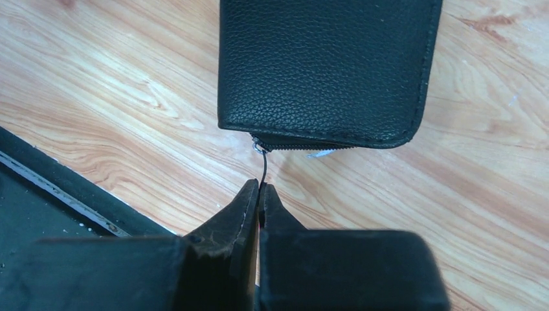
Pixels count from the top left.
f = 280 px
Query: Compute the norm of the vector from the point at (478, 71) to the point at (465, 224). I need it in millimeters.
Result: roughly 84 millimeters
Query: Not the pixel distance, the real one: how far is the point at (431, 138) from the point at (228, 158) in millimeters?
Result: roughly 122 millimeters
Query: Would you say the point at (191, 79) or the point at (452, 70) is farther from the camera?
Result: the point at (191, 79)
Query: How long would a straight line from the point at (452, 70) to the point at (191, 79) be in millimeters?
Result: roughly 151 millimeters
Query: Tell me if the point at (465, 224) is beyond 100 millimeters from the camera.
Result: yes
